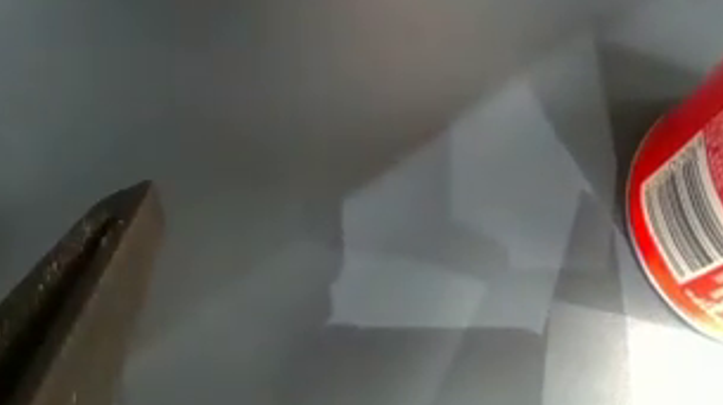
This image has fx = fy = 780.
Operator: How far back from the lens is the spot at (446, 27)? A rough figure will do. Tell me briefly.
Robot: The spot at (446, 27) sits 8 inches from the camera.
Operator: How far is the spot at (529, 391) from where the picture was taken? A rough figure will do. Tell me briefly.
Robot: The z-distance from the camera to the spot at (529, 391) is 7 inches.
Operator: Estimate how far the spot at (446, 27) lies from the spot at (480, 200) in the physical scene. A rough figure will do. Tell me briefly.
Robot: Going straight from the spot at (480, 200) to the spot at (446, 27) covers 2 inches.
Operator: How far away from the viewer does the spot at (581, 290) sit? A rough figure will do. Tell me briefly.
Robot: From the lens, the spot at (581, 290) is about 7 inches away.
